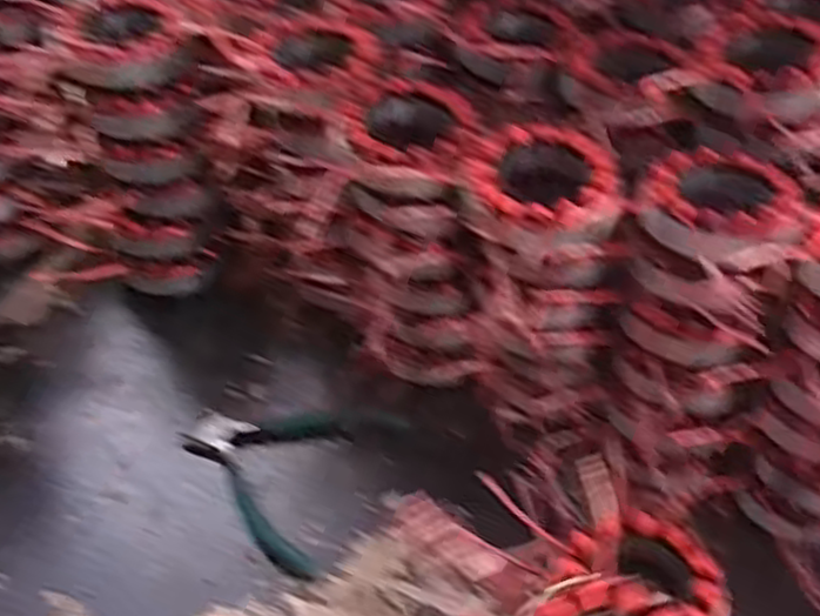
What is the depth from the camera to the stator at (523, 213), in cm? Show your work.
Edges: (460, 187), (619, 187)
Physical size parallel to the image plane ≈ 9.2 cm
Apparent size = 619 - 460 = 159 px
Focal length ≈ 850 px
Distance from the camera = focal length · physical size / apparent size = 850 · 9.2 / 159 = 49.2 cm
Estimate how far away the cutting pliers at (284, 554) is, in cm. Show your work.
Edges: (193, 429), (407, 429)
Physical size parallel to the image plane ≈ 14.3 cm
Apparent size = 407 - 193 = 214 px
Distance from the camera = focal length · physical size / apparent size = 850 · 14.3 / 214 = 56.8 cm
